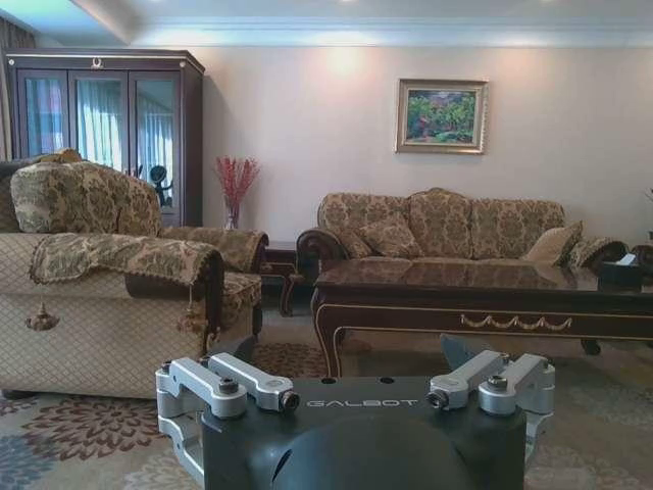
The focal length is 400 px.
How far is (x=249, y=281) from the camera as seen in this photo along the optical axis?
6.890 ft

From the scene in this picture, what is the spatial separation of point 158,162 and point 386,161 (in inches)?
81.47

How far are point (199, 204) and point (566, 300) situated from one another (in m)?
3.159

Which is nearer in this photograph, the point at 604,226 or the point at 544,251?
the point at 544,251

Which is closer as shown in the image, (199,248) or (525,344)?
(199,248)

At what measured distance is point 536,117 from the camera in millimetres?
3712

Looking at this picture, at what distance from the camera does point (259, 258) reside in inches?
96.17

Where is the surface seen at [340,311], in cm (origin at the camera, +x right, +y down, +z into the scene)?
(5.2, 26.5, 175.2)

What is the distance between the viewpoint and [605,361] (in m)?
2.322

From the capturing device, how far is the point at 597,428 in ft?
5.153

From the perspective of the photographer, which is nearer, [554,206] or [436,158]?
[554,206]

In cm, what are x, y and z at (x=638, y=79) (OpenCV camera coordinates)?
(282.3, -156.5, 363.4)

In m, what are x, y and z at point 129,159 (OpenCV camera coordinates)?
(-1.740, -0.795, 3.493)

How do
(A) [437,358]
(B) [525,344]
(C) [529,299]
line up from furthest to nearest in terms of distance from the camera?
1. (B) [525,344]
2. (A) [437,358]
3. (C) [529,299]

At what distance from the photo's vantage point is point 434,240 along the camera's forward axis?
350.5cm

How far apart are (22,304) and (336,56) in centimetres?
325.4

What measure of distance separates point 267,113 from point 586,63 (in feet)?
9.748

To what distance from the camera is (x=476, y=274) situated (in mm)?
2109

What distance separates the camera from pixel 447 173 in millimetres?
3803

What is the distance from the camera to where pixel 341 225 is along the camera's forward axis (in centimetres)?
317.6

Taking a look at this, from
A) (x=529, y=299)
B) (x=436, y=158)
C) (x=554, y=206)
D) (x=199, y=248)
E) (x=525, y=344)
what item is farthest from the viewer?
(x=436, y=158)

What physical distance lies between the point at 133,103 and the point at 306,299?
226.1cm

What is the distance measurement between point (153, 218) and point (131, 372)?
1.069 meters
